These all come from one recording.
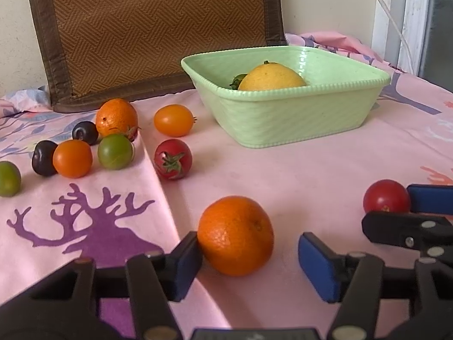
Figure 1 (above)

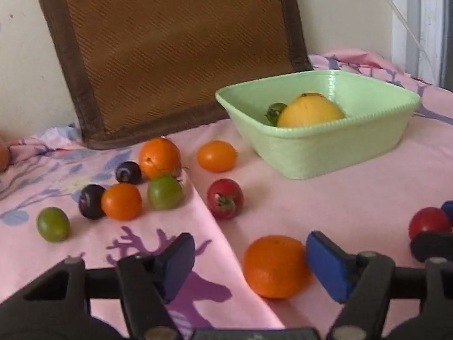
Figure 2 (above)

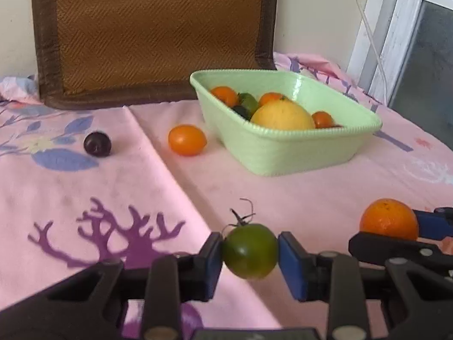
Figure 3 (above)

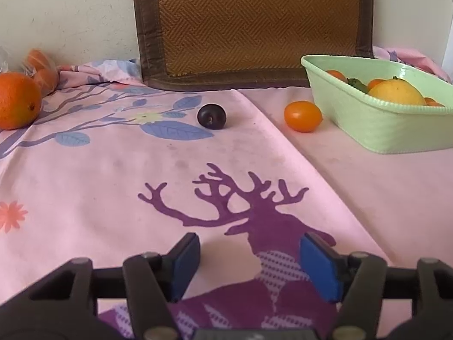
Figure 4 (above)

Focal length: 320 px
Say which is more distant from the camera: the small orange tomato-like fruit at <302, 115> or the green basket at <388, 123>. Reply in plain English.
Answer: Measured from the camera, the farther of the small orange tomato-like fruit at <302, 115> and the green basket at <388, 123> is the small orange tomato-like fruit.
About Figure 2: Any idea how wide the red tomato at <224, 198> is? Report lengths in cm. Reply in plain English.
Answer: The width of the red tomato at <224, 198> is 2.7cm.
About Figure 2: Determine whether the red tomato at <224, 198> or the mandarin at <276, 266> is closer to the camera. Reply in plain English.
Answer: Checking the red tomato at <224, 198> against the mandarin at <276, 266>, the one with less depth is the mandarin.
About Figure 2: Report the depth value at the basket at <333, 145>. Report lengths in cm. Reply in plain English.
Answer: The z-distance from the camera to the basket at <333, 145> is 25.2cm.
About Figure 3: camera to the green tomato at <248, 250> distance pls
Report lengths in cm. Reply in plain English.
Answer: The range from the camera to the green tomato at <248, 250> is 14.3cm.
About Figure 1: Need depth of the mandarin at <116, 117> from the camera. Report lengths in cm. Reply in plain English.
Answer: The distance between the lens and the mandarin at <116, 117> is 25.6cm.
